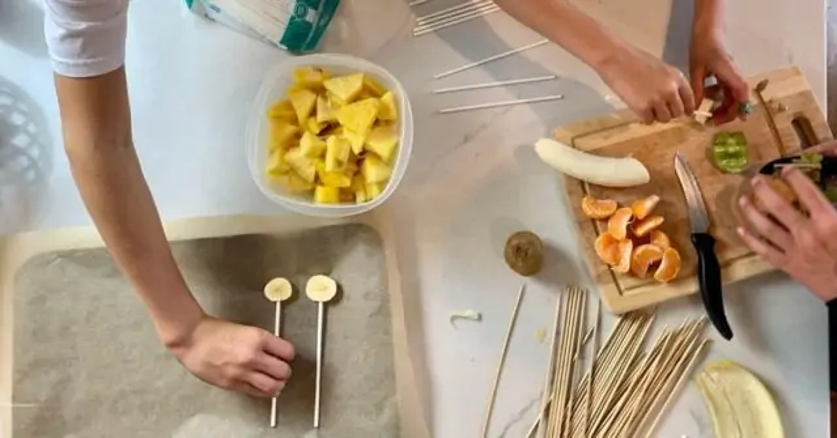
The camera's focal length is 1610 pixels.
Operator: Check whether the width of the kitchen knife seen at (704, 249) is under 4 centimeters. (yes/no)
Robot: Yes.
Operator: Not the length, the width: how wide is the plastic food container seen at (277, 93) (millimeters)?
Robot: 193 millimeters.
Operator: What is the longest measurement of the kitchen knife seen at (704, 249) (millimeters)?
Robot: 214 millimeters.
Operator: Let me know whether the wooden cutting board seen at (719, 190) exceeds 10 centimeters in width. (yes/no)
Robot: Yes.
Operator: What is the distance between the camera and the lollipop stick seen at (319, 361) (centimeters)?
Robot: 182.6 centimeters.
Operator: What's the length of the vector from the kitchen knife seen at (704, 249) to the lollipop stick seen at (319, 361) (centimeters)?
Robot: 45.2 centimeters.
